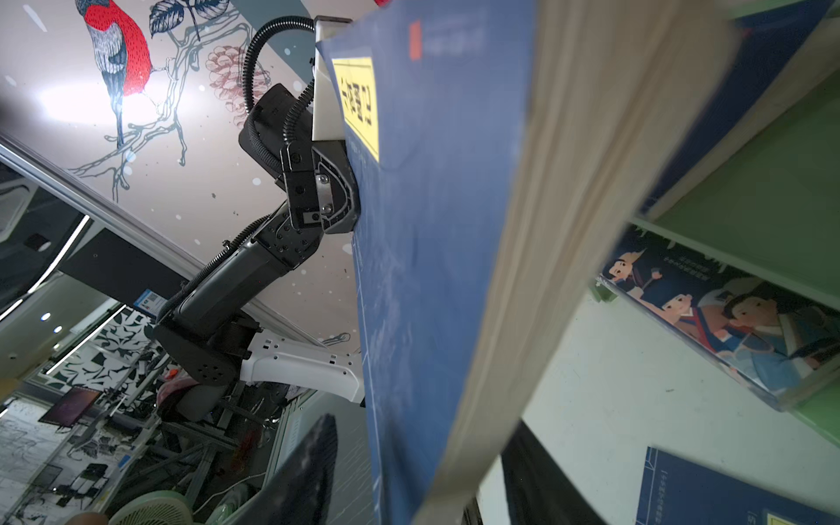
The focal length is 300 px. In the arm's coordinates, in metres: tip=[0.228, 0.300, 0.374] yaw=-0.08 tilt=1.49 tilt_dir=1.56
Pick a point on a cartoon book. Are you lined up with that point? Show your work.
Cartoon book: at (736, 317)
Going straight down, the gripper lands: below the image
Error right in the image ≈ 0.152 m
Error up in the image ≈ 0.110 m
Image right, in the arm's axes = (cos(yaw), sin(yaw)) = (cos(-0.08), sin(-0.08)) = (0.997, -0.080)
Image up, in the arm's axes = (-sin(yaw), cos(yaw)) = (0.080, 0.997)
Move = error right · image right + error up · image up = 0.152 · (0.997, -0.080) + 0.110 · (0.080, 0.997) = (0.160, 0.098) m
Goal = tip + move = (0.228, 0.300) + (0.160, 0.098) = (0.388, 0.398) m
Length of the move = √(0.160² + 0.098²) = 0.188 m
Lined up (within 0.02 m)? 0.188 ≥ 0.02, so no
